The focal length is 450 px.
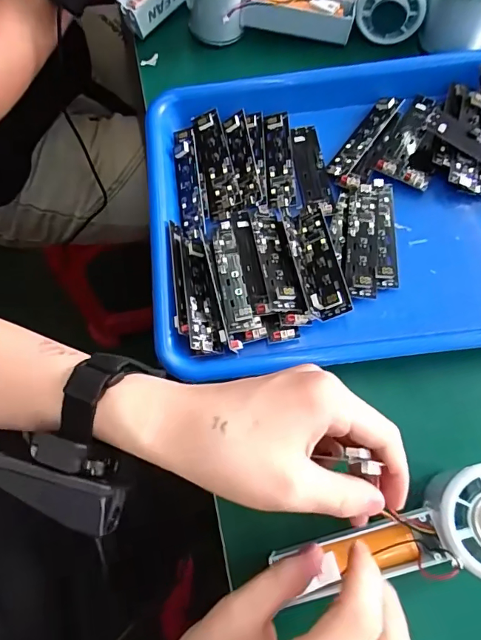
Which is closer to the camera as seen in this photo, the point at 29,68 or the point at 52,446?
the point at 52,446

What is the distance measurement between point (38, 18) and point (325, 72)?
276 millimetres

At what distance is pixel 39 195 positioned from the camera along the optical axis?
1.914 feet

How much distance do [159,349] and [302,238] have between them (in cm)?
13.7

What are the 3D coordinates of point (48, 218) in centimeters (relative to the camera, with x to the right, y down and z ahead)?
(-26.2, -13.9, 61.0)

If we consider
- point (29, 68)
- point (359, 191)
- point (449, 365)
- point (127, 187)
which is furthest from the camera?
point (127, 187)

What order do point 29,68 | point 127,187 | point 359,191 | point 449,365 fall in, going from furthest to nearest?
1. point 127,187
2. point 29,68
3. point 359,191
4. point 449,365

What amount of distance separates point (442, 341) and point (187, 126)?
0.272m

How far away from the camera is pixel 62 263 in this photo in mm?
848

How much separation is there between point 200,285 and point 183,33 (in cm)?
27.8

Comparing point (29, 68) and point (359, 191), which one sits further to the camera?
point (29, 68)

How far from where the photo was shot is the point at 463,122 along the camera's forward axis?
14.14 inches

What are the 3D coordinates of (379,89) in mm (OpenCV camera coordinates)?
(122, -202, 393)

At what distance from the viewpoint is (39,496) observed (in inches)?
9.06

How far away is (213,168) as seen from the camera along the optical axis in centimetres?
37.0

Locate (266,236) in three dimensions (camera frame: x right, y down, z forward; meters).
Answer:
(0.020, -0.063, 0.340)

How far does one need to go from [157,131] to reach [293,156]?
0.115 meters

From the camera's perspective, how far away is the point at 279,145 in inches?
14.87

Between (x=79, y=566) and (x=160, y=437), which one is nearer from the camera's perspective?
(x=160, y=437)

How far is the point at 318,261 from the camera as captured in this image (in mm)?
331

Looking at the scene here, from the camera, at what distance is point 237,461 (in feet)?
0.692

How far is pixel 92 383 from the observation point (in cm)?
23.7

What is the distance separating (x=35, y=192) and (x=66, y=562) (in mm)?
446
